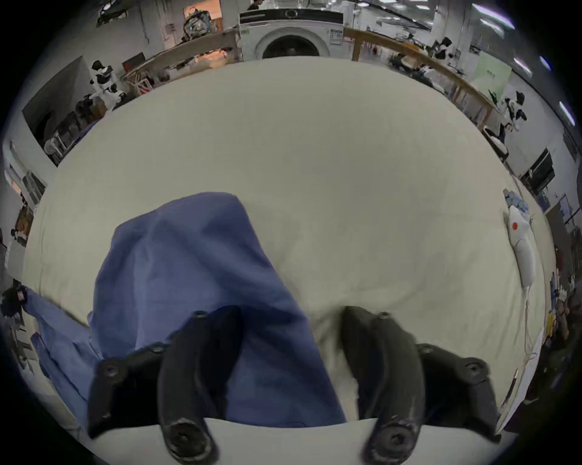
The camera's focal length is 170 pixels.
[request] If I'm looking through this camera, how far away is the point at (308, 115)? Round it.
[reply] Roughly 8 inches.
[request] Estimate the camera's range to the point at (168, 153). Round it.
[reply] Roughly 8 inches.
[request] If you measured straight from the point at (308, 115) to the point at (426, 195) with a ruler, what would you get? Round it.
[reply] Roughly 7 inches.
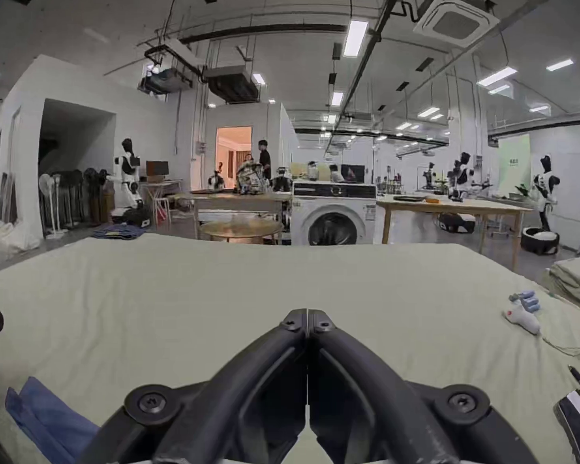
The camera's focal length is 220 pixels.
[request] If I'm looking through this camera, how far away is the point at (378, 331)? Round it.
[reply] Roughly 17 inches.
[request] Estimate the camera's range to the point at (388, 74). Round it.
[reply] Roughly 262 inches.
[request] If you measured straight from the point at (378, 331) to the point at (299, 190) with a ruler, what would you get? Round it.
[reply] Roughly 46 inches.
